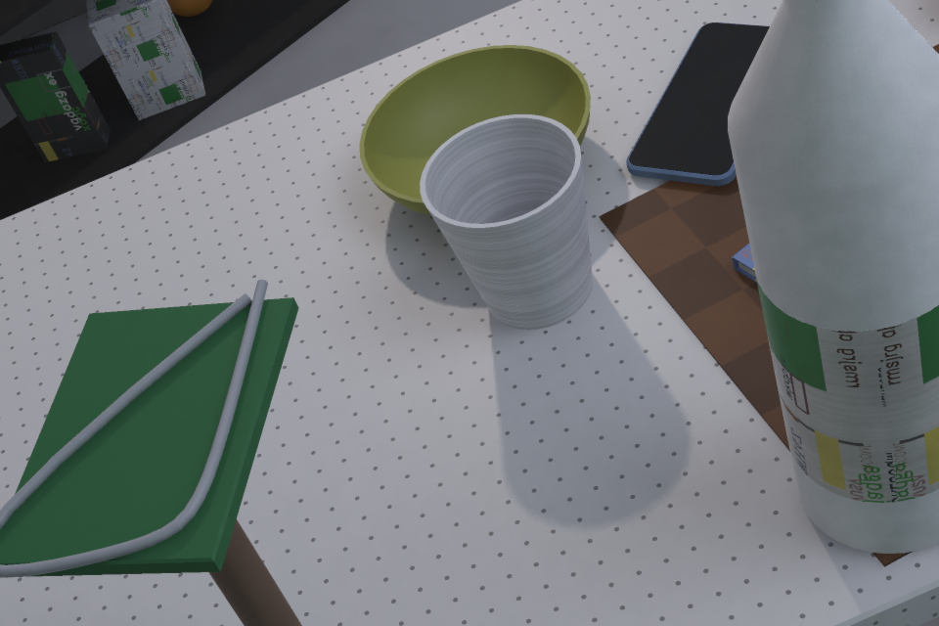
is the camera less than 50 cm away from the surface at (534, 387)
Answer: no
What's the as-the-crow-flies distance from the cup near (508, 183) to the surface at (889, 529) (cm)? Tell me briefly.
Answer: approx 30 cm
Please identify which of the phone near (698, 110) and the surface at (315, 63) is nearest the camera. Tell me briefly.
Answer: The phone near (698, 110) is closest.
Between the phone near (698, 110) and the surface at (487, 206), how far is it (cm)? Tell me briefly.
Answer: My estimate is 16 cm.
